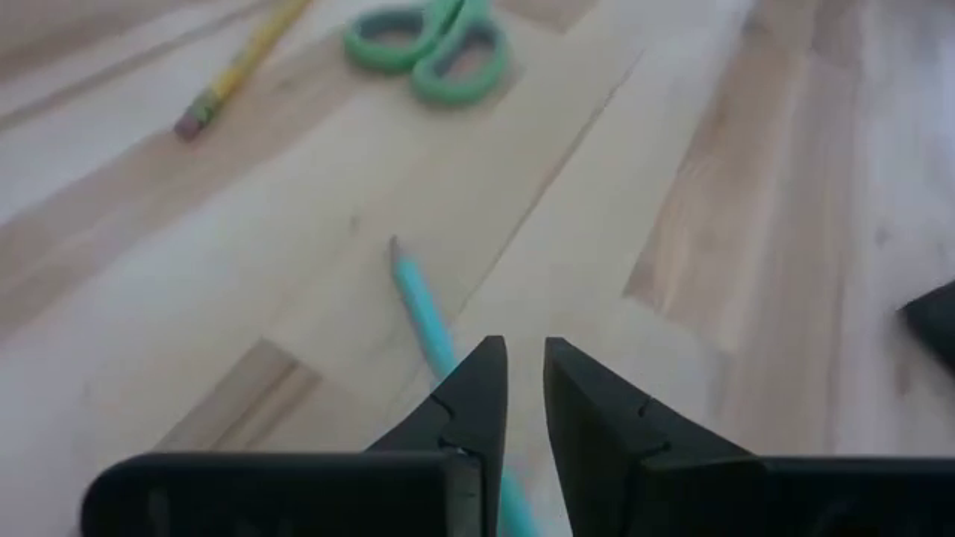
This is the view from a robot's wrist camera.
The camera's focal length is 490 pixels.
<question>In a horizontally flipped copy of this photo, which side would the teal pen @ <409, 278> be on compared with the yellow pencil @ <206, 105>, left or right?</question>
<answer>left</answer>
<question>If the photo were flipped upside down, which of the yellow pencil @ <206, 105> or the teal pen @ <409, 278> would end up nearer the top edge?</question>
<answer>the teal pen</answer>
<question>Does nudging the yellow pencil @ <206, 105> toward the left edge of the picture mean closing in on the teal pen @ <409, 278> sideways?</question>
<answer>no</answer>
